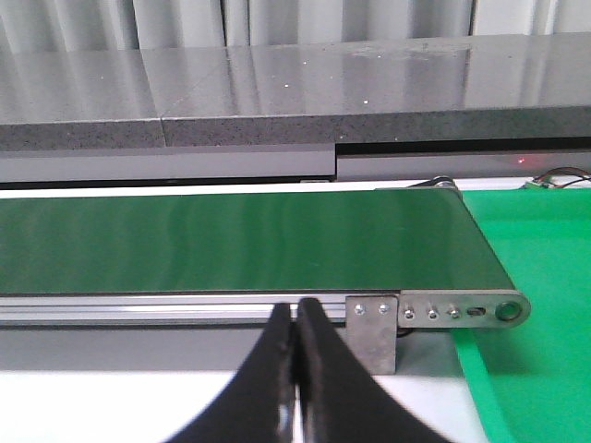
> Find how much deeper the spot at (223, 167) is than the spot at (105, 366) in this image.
10.5 inches
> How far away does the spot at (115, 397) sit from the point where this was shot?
12.7 inches
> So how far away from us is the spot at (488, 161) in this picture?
23.5 inches
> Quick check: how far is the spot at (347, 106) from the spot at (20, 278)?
16.2 inches
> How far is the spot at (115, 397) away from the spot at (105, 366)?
1.3 inches
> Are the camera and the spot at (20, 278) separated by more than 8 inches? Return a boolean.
True
